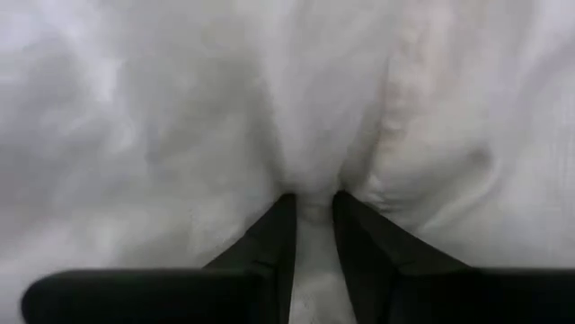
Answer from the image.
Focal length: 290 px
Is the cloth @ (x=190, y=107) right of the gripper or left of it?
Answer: left
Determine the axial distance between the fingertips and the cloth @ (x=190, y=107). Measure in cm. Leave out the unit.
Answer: 0.6
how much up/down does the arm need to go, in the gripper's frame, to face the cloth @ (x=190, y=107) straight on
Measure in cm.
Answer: 3.8 up
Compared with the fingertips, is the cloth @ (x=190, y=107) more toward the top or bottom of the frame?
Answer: top
